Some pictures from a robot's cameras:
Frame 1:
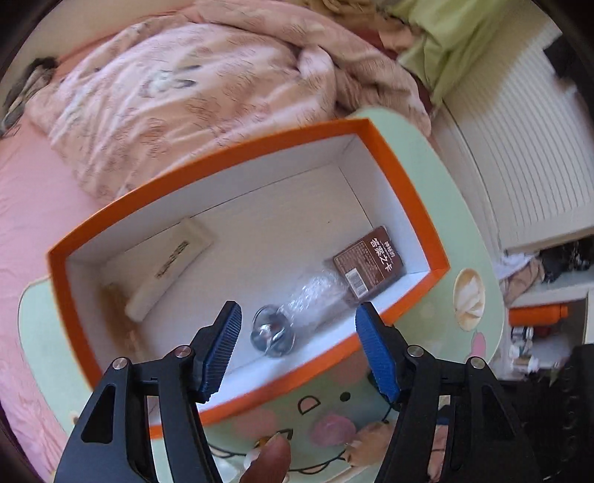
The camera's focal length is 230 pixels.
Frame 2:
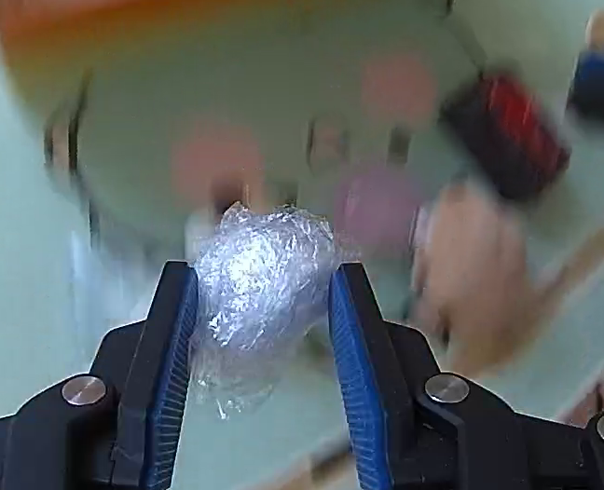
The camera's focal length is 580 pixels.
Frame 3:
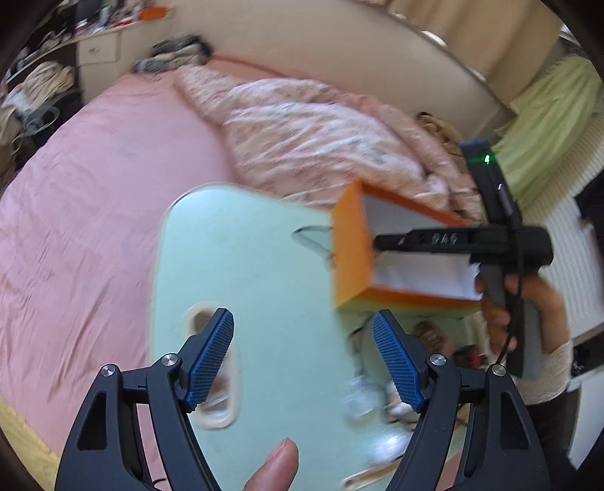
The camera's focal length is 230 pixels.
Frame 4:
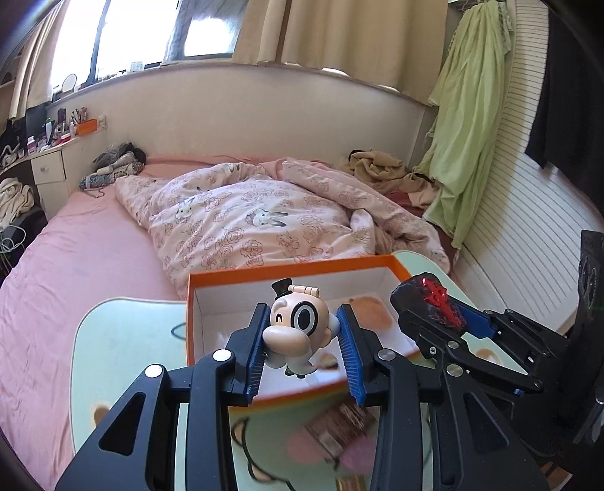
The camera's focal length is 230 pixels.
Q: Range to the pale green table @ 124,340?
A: Around 19.0 cm
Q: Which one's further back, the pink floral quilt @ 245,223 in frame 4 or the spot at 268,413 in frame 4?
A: The pink floral quilt @ 245,223 in frame 4
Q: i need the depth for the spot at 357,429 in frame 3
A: Around 16.8 cm
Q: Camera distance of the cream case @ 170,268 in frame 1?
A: Around 14.5 cm
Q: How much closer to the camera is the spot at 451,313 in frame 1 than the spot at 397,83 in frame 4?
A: 61.6 cm
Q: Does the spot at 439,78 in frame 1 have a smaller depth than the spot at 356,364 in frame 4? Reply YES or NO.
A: NO
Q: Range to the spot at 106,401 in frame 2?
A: Around 7.9 cm
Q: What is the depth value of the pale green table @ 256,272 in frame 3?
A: Around 21.7 cm
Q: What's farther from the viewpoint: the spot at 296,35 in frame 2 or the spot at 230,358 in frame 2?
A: The spot at 296,35 in frame 2
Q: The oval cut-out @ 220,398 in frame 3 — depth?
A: Around 15.1 cm
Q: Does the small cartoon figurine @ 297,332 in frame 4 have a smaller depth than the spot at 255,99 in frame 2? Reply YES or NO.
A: YES
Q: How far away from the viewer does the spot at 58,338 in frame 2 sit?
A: Around 19.2 cm
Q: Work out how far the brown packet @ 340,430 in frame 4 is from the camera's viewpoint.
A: Around 15.0 cm
